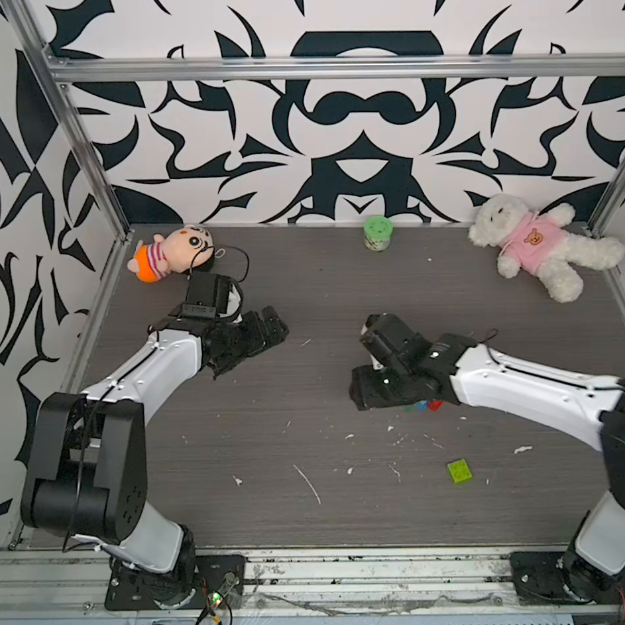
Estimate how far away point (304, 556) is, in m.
0.785
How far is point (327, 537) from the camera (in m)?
0.803
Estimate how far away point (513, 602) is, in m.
0.742
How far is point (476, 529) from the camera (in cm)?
80.9
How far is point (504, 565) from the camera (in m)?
0.775
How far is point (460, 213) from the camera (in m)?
1.220
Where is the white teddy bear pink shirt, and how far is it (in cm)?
(537, 244), 108.5 cm
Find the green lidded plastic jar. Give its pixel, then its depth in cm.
(378, 228), 115.5 cm
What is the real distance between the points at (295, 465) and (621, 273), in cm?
87.9
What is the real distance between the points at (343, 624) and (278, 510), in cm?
18.9
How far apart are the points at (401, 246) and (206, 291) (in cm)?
58.2
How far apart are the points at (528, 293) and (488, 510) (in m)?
0.468
